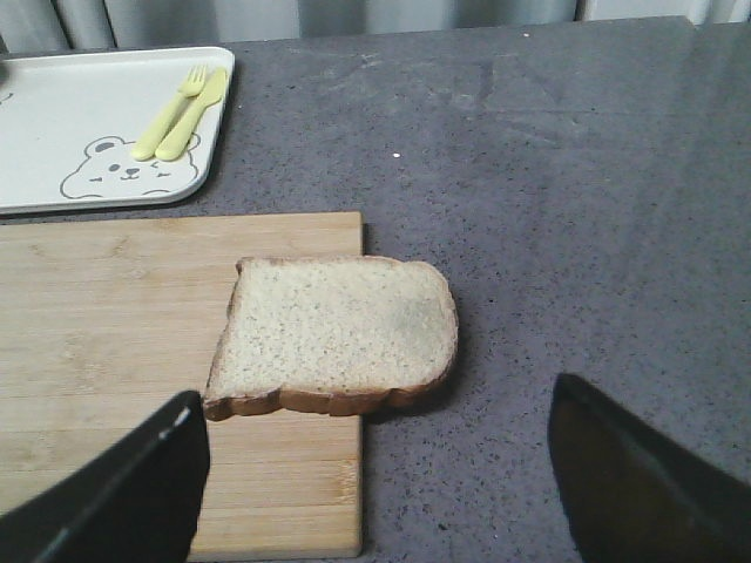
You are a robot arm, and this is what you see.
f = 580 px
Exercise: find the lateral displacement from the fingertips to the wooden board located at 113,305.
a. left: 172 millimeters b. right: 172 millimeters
a. left: 172 millimeters
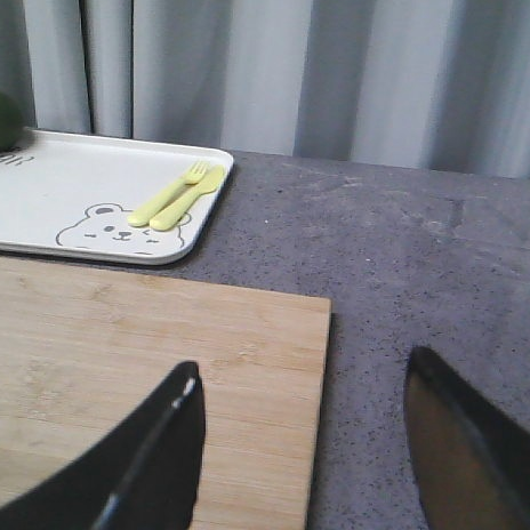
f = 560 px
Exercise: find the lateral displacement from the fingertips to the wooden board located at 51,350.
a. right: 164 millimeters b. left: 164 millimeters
b. left: 164 millimeters
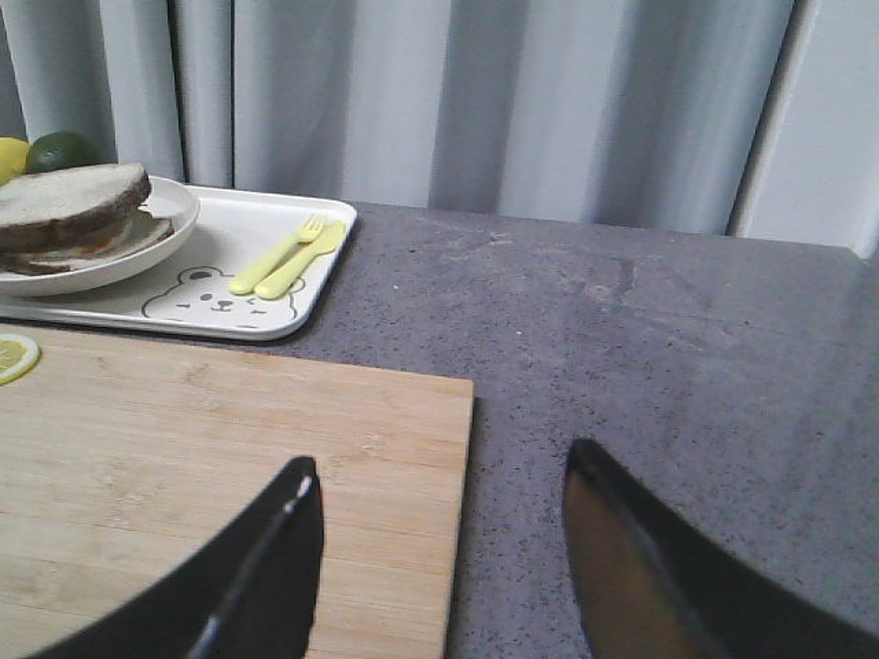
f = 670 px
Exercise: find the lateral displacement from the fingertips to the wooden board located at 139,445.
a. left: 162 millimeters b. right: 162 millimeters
a. left: 162 millimeters
